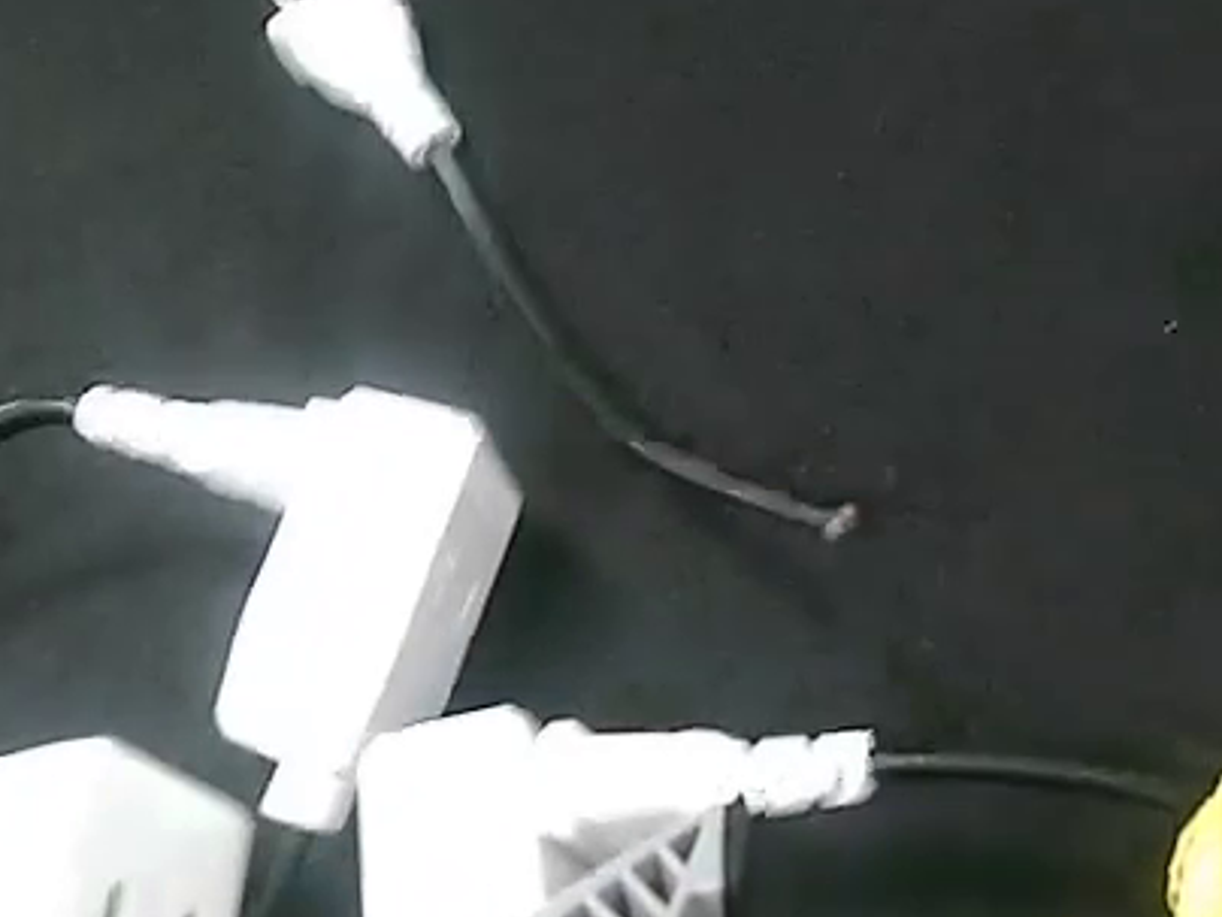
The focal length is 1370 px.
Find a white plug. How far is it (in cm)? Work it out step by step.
Position in the image: (343, 37)
Opposite edges: (303, 84), (416, 27)
Apparent size = √((416 − 303)² + (84 − 27)²) = 127 px
True size ≈ 2.3 cm
Depth = focal length × true size / apparent size = 1370 × 2.3 / 127 = 24.8 cm
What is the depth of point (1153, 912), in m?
0.175
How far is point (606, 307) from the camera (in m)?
0.224
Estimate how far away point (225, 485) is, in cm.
19.4
